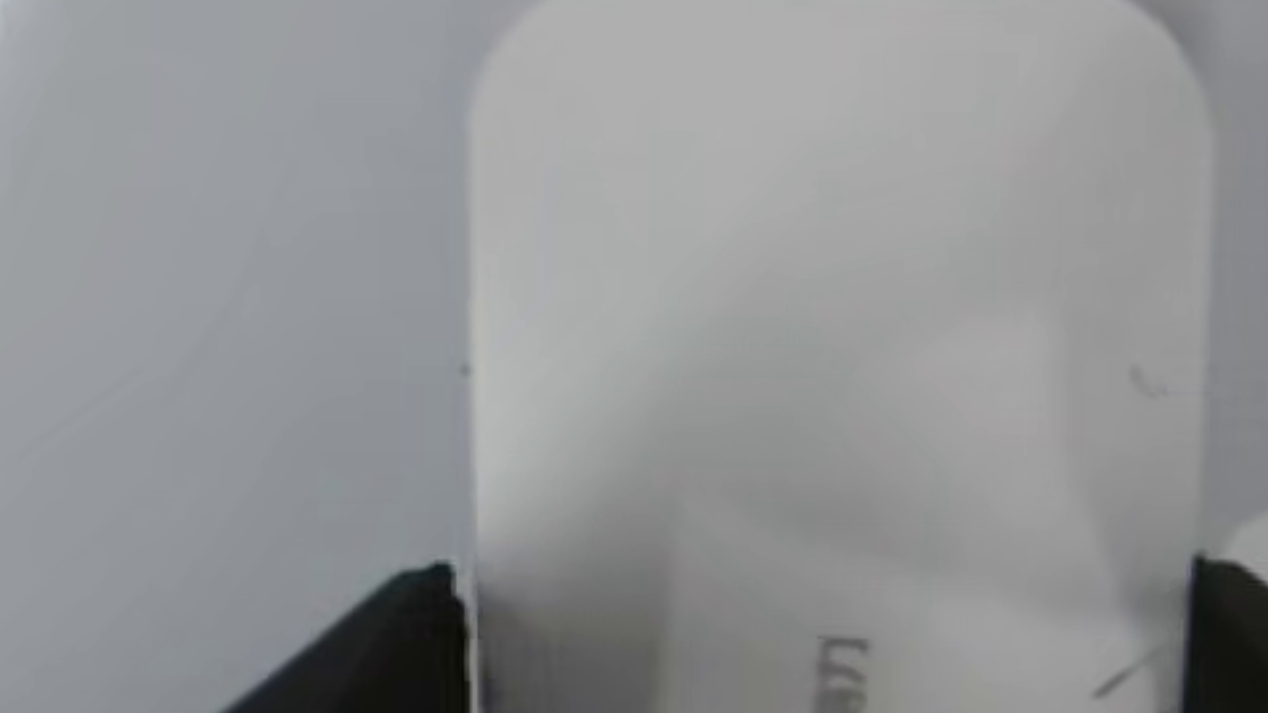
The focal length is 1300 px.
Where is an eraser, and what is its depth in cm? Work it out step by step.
Position in the image: (831, 481)
Opposite edges: (476, 514), (1195, 514)
Span in pixels = 1195 - 476 = 719 px
Physical span: about 6.0 cm
Depth = focal length * physical span / span in pixels = 1300 * 6.0 / 719 = 10.8 cm
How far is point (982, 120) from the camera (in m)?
0.105
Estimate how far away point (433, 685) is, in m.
0.109
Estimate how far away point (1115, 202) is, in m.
0.106
